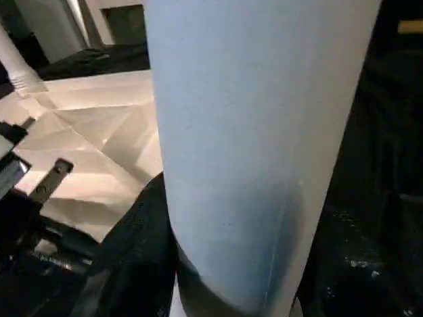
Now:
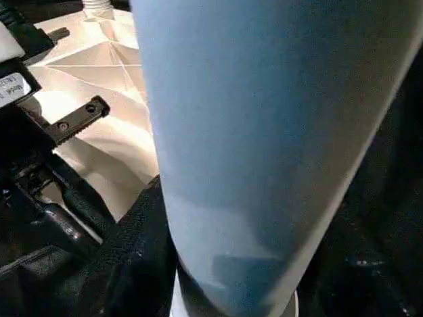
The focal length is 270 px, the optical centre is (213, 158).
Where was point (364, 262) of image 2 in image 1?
on the gripper
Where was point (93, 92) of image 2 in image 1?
[54, 157]
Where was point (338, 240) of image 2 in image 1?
on the gripper
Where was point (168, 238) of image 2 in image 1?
on the gripper
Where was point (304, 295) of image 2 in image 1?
on the gripper
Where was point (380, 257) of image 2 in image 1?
on the gripper
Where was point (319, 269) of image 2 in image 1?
on the gripper
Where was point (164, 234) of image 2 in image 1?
on the gripper
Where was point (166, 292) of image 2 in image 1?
on the gripper
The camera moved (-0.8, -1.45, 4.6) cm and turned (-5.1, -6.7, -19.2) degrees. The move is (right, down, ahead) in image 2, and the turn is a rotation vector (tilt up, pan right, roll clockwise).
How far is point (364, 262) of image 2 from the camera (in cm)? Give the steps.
Same point in image 1: it moves with the camera, so can't triangulate
Estimated depth ≈ 6.2 cm
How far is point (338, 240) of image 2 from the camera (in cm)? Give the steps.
Same point in image 1: it moves with the camera, so can't triangulate
Estimated depth ≈ 6.8 cm
